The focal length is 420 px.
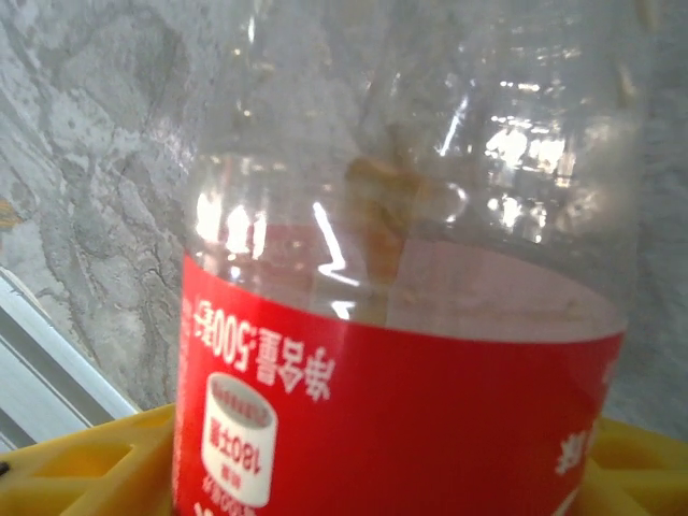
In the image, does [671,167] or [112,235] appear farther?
[112,235]

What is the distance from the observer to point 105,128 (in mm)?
107

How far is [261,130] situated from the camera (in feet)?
0.332

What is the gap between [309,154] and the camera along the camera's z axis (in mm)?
100

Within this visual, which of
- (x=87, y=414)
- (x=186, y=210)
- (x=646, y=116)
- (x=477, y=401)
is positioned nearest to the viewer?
(x=477, y=401)

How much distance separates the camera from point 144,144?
4.19 inches

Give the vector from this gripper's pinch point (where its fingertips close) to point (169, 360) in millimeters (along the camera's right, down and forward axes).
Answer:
(-51, -6, 26)

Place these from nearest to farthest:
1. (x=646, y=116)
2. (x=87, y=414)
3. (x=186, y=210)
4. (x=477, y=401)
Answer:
(x=477, y=401) < (x=646, y=116) < (x=186, y=210) < (x=87, y=414)

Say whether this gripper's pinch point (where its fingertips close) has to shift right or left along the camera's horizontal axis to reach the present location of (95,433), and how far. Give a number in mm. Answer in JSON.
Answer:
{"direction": "left", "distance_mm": 46}

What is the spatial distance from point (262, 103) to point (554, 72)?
2.57 inches

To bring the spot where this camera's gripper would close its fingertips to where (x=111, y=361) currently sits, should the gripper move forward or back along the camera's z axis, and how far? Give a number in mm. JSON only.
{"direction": "forward", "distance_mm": 29}

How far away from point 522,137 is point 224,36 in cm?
7.3

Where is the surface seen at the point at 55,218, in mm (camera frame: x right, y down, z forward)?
(-80, -11, 115)

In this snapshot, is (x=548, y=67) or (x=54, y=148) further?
(x=54, y=148)

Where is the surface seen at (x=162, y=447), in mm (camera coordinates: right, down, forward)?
(-30, 31, 69)

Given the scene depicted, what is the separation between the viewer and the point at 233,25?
97 millimetres

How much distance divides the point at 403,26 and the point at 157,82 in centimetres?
6.1

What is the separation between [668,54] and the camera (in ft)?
0.279

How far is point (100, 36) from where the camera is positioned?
0.335 ft

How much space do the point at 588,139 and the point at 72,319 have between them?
143mm

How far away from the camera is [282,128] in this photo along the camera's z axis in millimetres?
100

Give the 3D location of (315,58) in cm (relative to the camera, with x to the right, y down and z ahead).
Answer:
(-0.7, -4.6, 9.6)

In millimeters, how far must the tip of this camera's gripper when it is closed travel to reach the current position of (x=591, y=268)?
65

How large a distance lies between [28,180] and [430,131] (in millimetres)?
108

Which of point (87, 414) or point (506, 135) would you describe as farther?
point (87, 414)

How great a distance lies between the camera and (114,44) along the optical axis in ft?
0.335
